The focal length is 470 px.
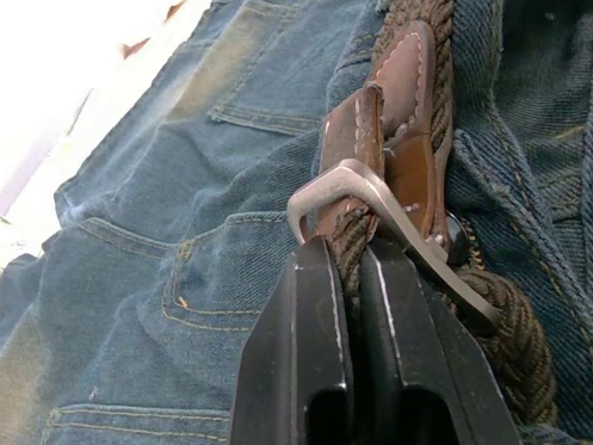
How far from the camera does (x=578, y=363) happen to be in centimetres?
8.7

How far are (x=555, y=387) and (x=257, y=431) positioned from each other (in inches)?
2.27

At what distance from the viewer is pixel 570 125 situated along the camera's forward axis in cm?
11.7

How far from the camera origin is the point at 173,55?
0.47 meters

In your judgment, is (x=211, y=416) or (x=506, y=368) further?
(x=211, y=416)

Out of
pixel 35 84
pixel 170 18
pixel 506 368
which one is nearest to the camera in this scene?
pixel 506 368

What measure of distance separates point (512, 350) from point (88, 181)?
0.37m

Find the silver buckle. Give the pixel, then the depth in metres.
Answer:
(364, 191), 0.091 metres

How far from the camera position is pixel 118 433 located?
0.18 meters

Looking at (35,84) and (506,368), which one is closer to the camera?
(506,368)

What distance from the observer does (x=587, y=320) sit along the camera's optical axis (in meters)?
0.09

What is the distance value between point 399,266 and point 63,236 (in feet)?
0.93

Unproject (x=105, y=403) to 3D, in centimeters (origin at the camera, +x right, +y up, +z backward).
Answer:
(-7.9, -7.5, -19.4)

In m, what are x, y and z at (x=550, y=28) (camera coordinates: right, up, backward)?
(0.076, 0.058, -0.138)

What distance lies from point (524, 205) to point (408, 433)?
0.07m

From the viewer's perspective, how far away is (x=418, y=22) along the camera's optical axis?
116 mm

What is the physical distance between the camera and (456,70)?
0.379 feet

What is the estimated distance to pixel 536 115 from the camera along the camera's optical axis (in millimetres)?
124
